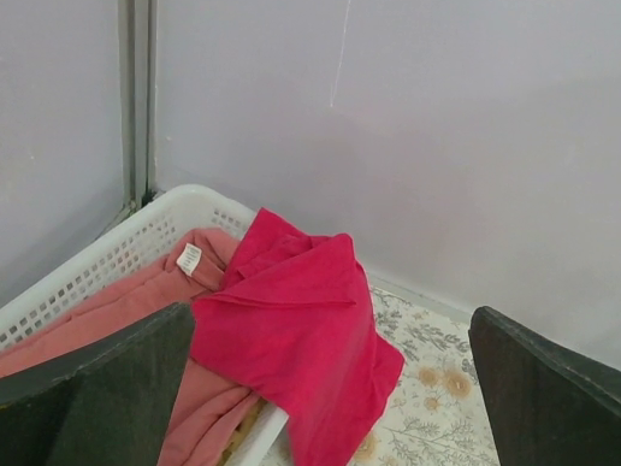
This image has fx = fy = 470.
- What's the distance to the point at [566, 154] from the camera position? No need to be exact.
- Close to 51 centimeters.
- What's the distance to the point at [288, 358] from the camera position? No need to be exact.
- Close to 46 centimeters.
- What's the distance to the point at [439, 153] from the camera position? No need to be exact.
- Close to 56 centimeters.
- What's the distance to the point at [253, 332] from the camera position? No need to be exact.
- Close to 49 centimeters.
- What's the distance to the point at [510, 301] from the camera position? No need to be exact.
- Close to 68 centimeters.
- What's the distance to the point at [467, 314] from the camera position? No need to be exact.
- Close to 71 centimeters.
